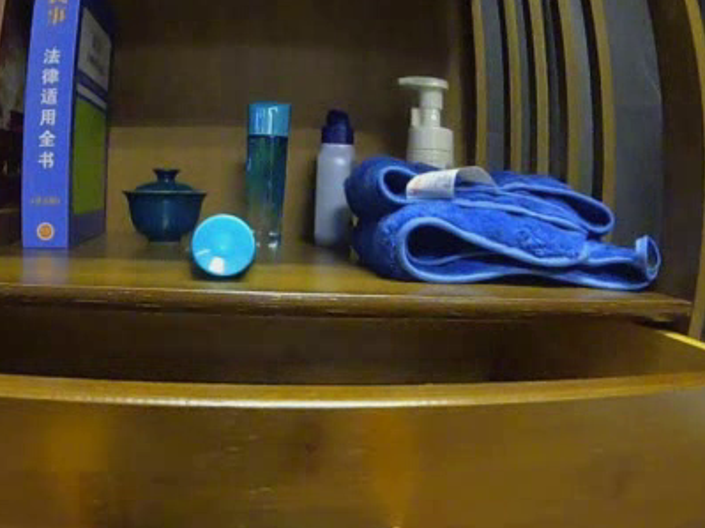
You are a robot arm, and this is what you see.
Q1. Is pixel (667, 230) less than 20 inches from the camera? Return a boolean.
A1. true

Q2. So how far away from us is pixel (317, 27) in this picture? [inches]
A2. 22.9 inches

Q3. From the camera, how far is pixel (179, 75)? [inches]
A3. 21.8 inches

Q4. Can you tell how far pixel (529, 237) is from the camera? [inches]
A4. 12.4 inches

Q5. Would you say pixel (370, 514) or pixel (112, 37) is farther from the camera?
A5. pixel (112, 37)

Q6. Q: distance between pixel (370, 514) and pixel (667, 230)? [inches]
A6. 10.9 inches

